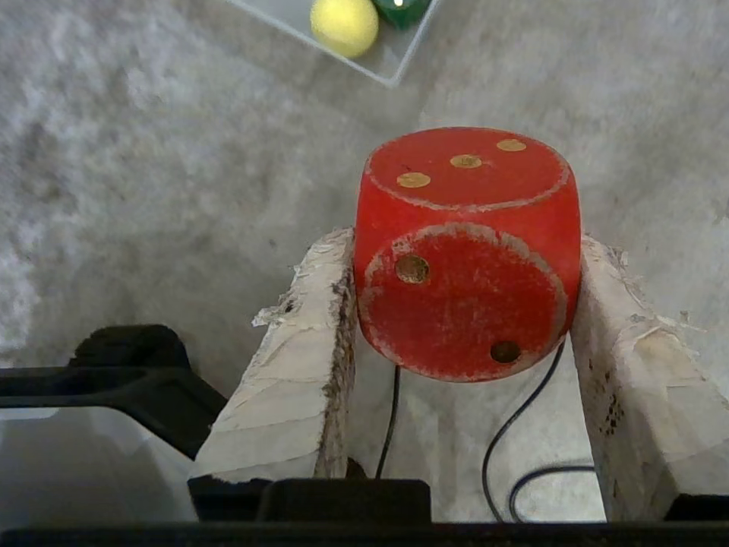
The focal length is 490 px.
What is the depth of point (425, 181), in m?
0.107
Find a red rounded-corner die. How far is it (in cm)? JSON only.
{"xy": [463, 331], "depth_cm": 11.2}
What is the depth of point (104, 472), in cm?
31.8
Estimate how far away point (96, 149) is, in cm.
53.8
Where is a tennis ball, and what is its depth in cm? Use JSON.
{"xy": [338, 27], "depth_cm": 45.2}
